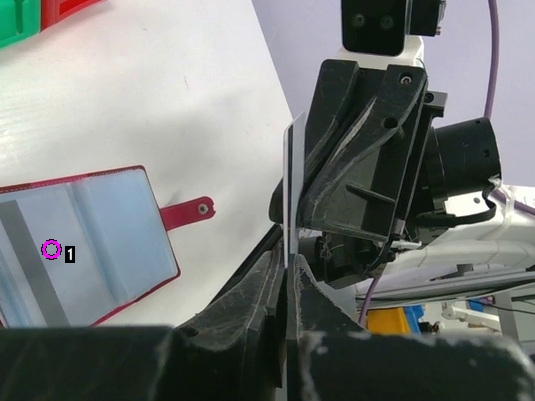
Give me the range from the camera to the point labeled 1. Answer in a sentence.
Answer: The distance between the lens and the point labeled 1 is 23.8 cm.
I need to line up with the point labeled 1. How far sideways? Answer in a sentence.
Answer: To be in line with the point labeled 1, the fingertips should slide 15.1 cm to the left.
